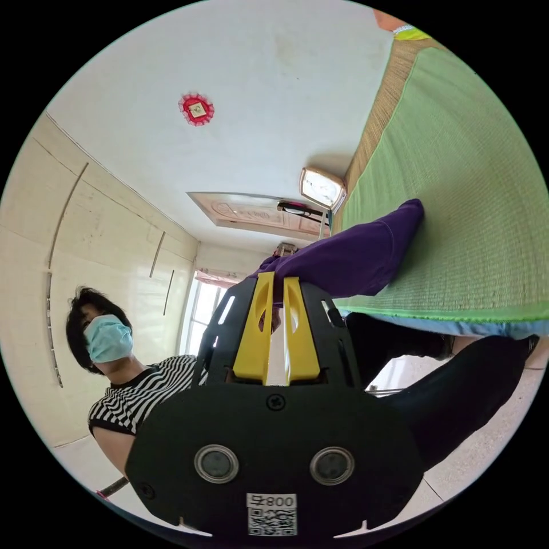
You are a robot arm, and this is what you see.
Query: Check whether the distance from the camera to point (227, 278) exceeds 7 m.
Result: no
Query: Is point (138, 212) located more distant from the camera compared to point (202, 290)?
Result: no
Query: For this image, determine the depth of point (222, 259). Reply in plain English.
Result: It's roughly 3.44 m from the lens.
Query: Estimate the camera's range to point (198, 291). Reply in plain English.
Result: Maybe 3.53 m.
Query: At what distance from the camera does point (237, 357) appear? Reply in plain English.
Result: Depth: 0.06 m.
